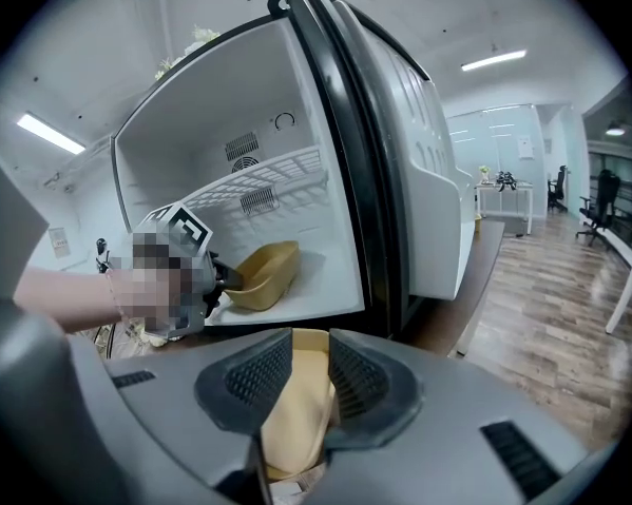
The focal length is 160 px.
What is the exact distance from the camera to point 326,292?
25.9 cm

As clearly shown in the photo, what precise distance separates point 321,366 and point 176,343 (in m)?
0.349

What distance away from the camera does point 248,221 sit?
15.67 inches

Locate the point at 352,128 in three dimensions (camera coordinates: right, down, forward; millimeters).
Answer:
(31, -103, 111)

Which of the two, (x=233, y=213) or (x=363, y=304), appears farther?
(x=233, y=213)

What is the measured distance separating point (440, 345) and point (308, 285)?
0.230 m

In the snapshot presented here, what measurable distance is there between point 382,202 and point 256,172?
174mm

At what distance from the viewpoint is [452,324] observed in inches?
7.33

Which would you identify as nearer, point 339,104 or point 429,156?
point 339,104

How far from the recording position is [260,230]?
15.88 inches

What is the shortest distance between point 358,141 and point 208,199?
282 mm

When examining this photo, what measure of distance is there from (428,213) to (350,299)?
0.153 m

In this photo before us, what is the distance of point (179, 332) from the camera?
0.475 ft

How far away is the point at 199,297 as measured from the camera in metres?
0.177

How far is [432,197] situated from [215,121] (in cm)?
45.0

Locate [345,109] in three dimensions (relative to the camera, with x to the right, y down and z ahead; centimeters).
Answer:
(2.5, -12.0, 10.6)

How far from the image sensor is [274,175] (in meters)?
0.261

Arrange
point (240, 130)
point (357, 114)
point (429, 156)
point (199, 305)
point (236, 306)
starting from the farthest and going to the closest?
point (240, 130) > point (236, 306) > point (429, 156) > point (199, 305) > point (357, 114)

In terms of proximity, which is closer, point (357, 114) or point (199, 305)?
point (357, 114)

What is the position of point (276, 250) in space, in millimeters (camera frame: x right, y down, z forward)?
(-80, -4, 319)

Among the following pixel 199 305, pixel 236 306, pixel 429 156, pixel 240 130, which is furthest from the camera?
pixel 240 130

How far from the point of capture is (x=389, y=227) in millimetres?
133

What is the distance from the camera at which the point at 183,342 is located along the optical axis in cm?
27.3
